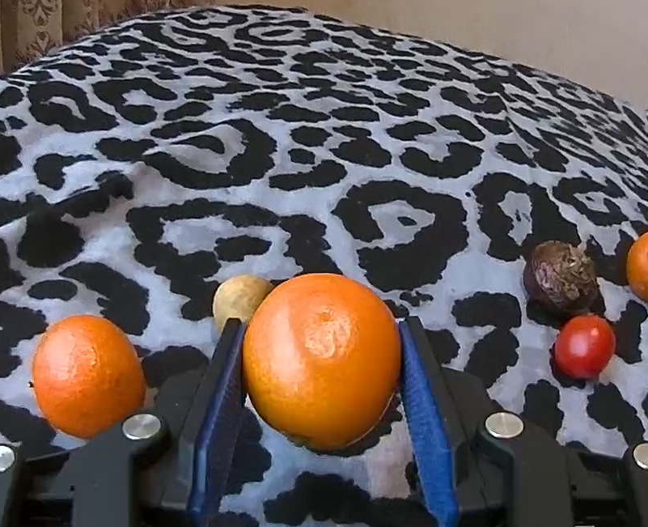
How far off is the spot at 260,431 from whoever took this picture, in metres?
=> 0.160 metres
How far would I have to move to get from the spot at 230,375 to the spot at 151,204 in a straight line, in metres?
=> 0.150 metres
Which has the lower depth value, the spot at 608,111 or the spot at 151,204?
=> The spot at 151,204
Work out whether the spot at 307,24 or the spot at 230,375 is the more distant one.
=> The spot at 307,24
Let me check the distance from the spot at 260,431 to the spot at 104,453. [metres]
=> 0.095 metres
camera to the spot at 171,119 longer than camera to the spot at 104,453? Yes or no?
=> Yes
